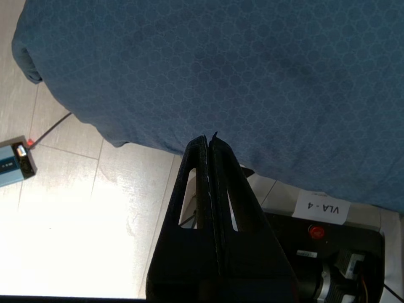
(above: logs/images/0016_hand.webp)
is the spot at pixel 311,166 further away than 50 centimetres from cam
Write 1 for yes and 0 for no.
0
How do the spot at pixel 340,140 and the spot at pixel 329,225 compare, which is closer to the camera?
The spot at pixel 340,140 is in front.
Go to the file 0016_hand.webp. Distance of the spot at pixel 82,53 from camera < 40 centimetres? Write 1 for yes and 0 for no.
1
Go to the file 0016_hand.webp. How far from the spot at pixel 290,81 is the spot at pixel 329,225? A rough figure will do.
About 45 centimetres apart.
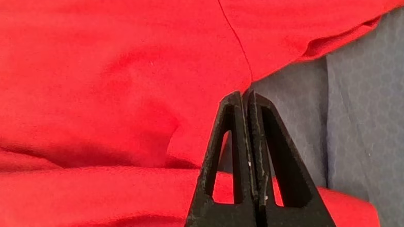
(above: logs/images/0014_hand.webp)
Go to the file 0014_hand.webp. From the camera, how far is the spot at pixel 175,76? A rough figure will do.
I'd say 21 centimetres.
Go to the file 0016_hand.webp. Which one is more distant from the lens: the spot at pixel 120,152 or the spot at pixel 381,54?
The farther one is the spot at pixel 120,152.
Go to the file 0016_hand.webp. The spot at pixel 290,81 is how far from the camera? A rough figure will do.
Roughly 17 centimetres.
